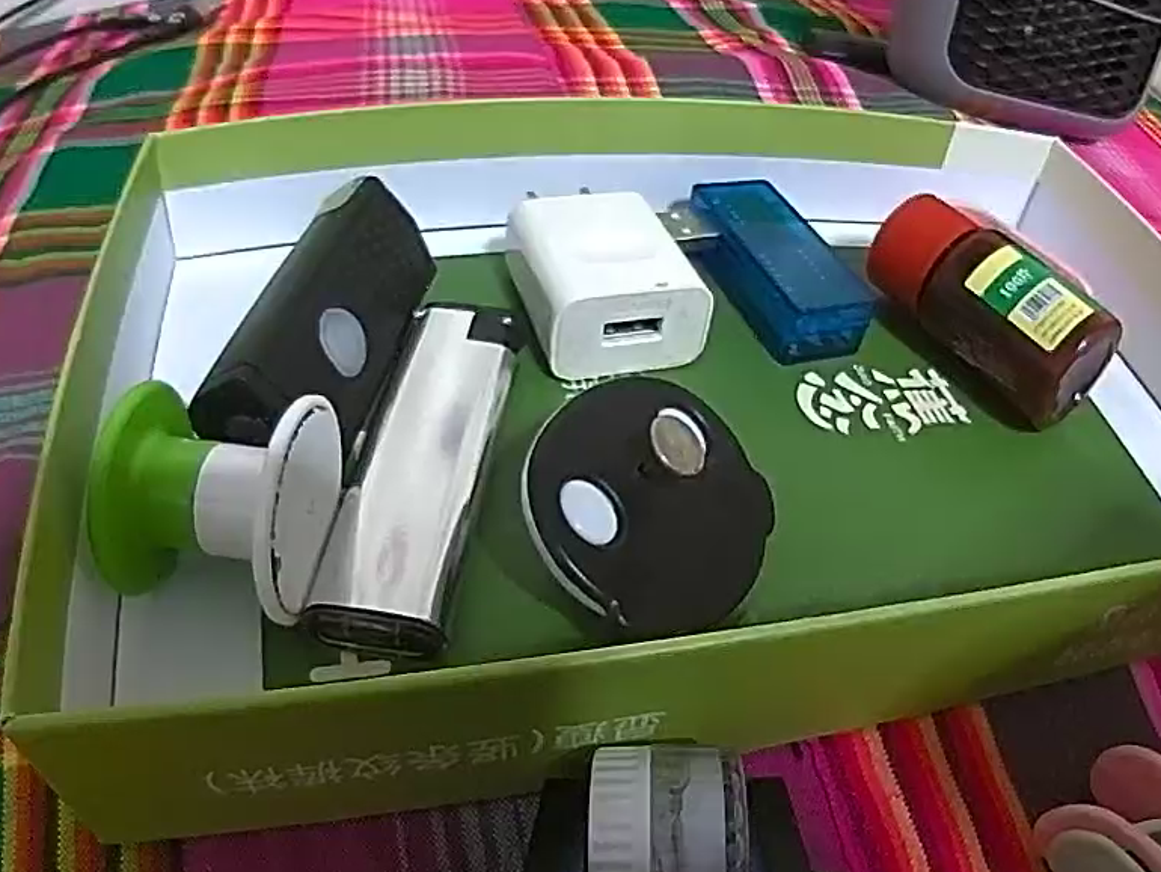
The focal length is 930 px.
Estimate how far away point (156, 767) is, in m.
0.098
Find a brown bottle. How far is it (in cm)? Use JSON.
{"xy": [1004, 310], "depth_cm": 17.9}
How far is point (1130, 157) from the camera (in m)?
0.333
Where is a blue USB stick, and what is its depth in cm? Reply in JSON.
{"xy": [778, 269], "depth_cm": 19.1}
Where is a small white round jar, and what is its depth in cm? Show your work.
Location: (668, 850)
Edge pixels: (587, 852), (748, 852)
Size in the image = 748 − 587 = 161 px
True size ≈ 1.9 cm
Depth = focal length × true size / size in the image = 930 × 1.9 / 161 = 11.0 cm
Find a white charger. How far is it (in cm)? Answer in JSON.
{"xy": [608, 284], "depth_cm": 16.9}
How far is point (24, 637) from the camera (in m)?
0.092
